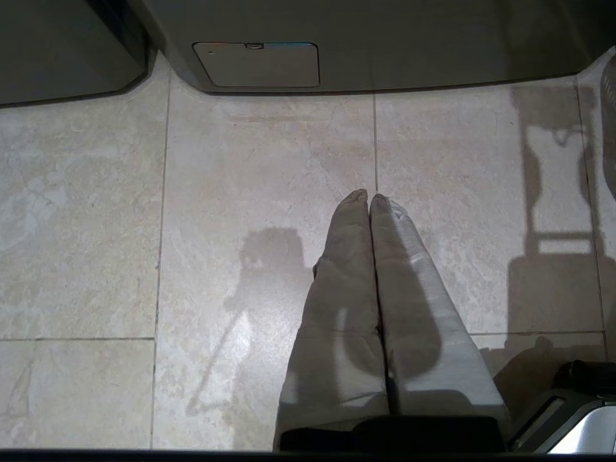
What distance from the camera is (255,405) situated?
0.61 meters

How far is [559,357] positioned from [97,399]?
2.228 feet

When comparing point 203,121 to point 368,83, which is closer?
point 368,83

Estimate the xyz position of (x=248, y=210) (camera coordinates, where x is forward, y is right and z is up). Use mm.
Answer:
(655, -90, 32)

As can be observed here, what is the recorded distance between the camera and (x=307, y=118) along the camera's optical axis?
674 mm

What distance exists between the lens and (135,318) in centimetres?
64.2

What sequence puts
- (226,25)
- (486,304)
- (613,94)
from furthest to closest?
(613,94), (486,304), (226,25)

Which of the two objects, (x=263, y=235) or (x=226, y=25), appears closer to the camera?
(x=226, y=25)

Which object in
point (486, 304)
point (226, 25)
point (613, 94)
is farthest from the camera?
point (613, 94)

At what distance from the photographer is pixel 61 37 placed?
0.55 meters

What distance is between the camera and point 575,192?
0.63m

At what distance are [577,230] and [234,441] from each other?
1.969 feet

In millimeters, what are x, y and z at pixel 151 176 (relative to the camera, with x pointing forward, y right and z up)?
(672, -243, 85)

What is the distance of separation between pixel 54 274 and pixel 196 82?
14.29 inches

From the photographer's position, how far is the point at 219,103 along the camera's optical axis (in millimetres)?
686

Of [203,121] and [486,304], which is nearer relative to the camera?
[486,304]

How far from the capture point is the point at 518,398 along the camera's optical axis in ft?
1.92

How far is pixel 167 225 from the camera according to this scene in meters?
0.66

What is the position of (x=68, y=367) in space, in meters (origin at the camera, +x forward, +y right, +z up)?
(0.640, -0.355, -0.204)

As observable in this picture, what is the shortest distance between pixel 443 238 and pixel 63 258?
58.1 centimetres

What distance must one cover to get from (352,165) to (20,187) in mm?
522

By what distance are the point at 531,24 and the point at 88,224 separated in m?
0.68

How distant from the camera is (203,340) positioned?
629mm
